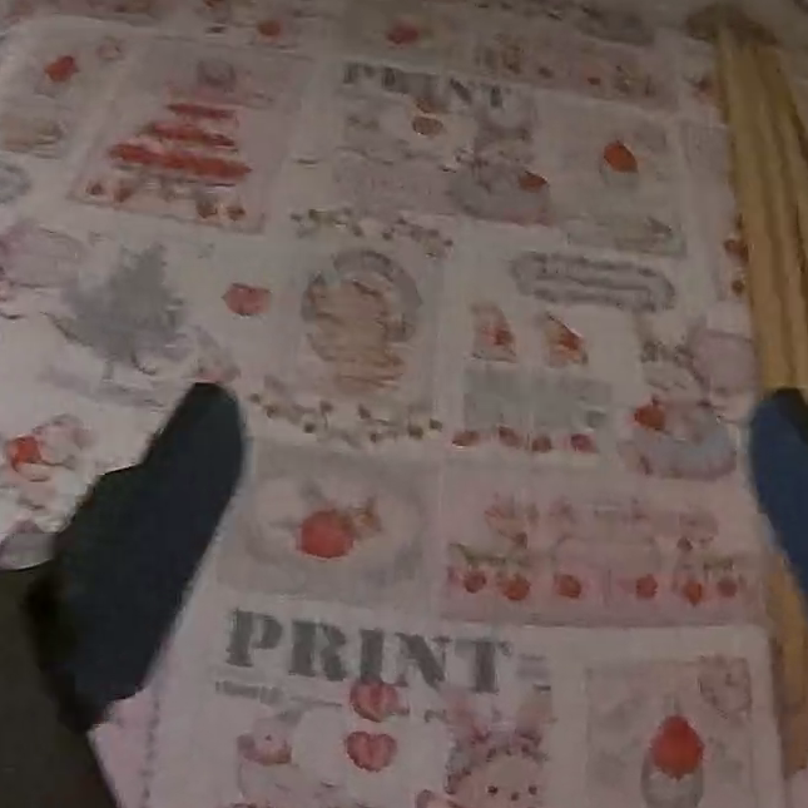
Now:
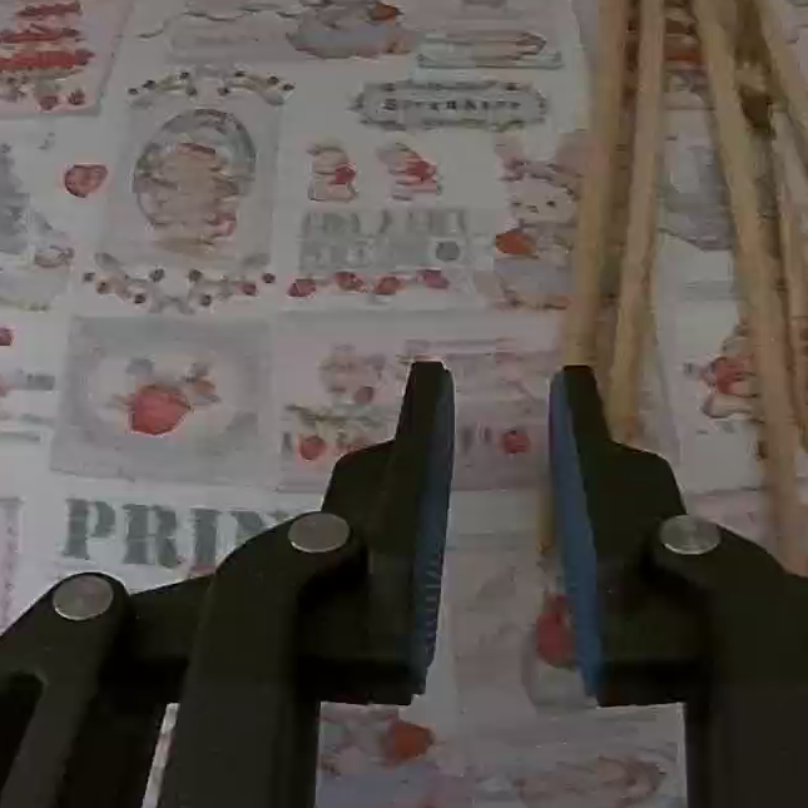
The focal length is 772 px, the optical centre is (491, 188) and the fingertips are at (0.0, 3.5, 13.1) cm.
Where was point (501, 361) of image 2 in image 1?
[636, 519]
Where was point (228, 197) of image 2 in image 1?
[395, 342]
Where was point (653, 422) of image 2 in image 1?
[754, 579]
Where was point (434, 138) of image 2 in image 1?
[580, 312]
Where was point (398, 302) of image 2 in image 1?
[551, 460]
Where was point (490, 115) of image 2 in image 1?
[628, 297]
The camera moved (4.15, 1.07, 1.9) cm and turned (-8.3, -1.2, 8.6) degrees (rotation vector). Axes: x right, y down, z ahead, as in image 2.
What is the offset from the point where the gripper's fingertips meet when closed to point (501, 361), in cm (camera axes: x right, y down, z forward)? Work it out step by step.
Same point in image 1: (636, 519)
Lens distortion: too large to triangulate
Depth by eye ≈ 14.2 cm
Right of the camera = (x − centre x) × depth / focal length = (501 − 491) × 14.2 / 772 = 0.2 cm
Down from the camera = (y − centre y) × depth / focal length = (361 − 188) × 14.2 / 772 = 3.2 cm
From the fingertips = (right, down, depth) − fingertips = (0.2, 3.2, 14.2) − (0.0, 3.5, 13.1) = (0.2, -0.3, 1.1) cm
Between the fingers? maybe
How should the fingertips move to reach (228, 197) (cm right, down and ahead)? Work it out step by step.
Same point in image 1: (395, 342)
Lens distortion: small
With the camera's turn undone = (395, 342) rotated by (8.3, 1.2, -8.6) degrees = (428, 239)
Parallax in x = 428 − 228 = 200 px
Pixels from centre = 428 − 491 = -63 px
Depth = (focal length × move right − pixels from centre × move ahead) / parallax = (772 × 4.15 − (-63) × 1.9) / 200 = (3203.8 − (-119.7)) / 200 = 3323.5 / 200 = 16.6 cm
Right of the camera ≈ -5.9 cm
Down from the camera ≈ 0.2 cm
From the fingertips = (right, down, depth) − fingertips = (-5.9, 0.2, 16.6) − (0.0, 3.5, 13.1) = (-5.9, -3.3, 3.5) cm
Between the fingers? no
